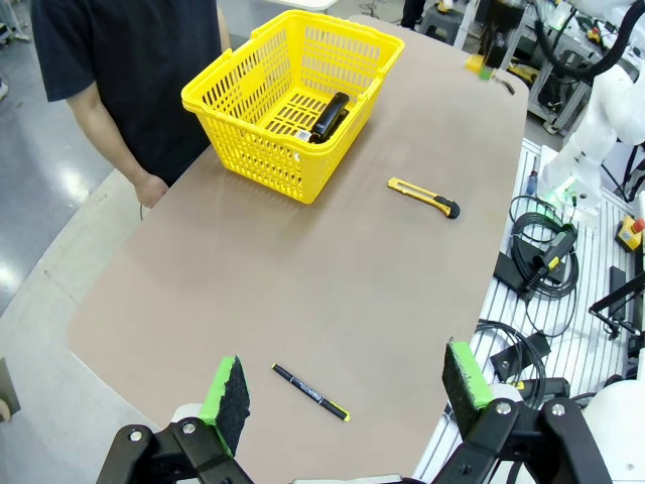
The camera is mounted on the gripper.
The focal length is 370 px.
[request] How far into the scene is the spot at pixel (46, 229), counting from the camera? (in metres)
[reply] 1.561
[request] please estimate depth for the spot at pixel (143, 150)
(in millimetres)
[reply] 734
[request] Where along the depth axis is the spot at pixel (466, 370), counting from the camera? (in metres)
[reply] 0.113
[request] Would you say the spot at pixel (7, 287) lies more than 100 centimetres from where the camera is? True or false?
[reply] true
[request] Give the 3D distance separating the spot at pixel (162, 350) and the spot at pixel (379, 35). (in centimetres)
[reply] 66.6
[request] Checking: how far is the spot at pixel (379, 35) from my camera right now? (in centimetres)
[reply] 60.8
